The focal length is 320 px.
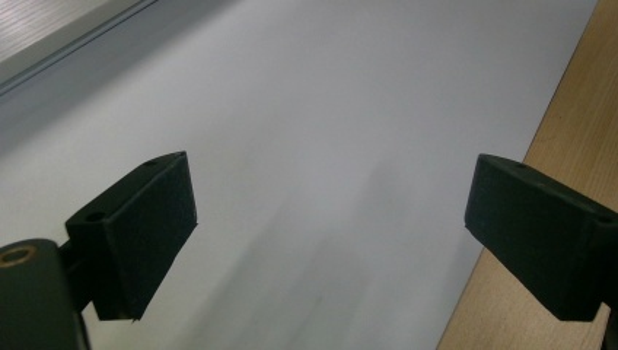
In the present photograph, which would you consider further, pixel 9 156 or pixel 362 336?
pixel 9 156

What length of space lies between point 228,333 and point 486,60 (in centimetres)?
20.7

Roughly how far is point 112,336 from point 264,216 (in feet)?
0.24

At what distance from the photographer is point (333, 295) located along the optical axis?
12.6 centimetres

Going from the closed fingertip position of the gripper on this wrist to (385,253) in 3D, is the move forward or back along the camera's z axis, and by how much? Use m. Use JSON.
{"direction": "forward", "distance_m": 0.023}

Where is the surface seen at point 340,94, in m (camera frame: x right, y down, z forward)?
(0.018, -0.046, 0.180)

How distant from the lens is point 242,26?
0.21m

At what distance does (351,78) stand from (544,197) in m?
0.13

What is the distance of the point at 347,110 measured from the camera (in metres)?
0.17

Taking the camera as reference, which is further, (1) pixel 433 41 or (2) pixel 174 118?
(1) pixel 433 41

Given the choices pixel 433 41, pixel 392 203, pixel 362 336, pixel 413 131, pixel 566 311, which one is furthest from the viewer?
pixel 433 41

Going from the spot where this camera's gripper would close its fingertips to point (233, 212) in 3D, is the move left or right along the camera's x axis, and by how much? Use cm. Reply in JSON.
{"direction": "left", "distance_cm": 4.4}

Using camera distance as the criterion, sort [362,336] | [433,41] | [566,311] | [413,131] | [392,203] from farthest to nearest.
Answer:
[433,41] > [413,131] > [392,203] > [362,336] > [566,311]

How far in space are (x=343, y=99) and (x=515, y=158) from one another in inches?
3.69

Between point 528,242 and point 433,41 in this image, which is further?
point 433,41

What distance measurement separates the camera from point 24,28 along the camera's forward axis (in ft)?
0.59

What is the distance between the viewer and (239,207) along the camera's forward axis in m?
0.14

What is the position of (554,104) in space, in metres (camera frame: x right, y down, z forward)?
(0.141, -0.041, 0.180)

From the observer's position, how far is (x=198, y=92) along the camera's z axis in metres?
0.18

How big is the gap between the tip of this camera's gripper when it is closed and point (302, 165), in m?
0.05

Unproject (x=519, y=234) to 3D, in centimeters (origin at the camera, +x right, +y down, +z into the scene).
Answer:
(5.1, 1.4, 7.7)

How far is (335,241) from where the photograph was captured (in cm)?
13.7

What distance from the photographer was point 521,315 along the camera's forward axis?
0.400ft

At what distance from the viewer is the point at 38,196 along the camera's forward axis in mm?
146

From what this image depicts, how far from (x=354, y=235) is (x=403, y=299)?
0.104 ft

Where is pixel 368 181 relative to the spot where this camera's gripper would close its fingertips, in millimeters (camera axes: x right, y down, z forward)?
(18, 1, 40)

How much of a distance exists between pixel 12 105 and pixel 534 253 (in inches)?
9.57
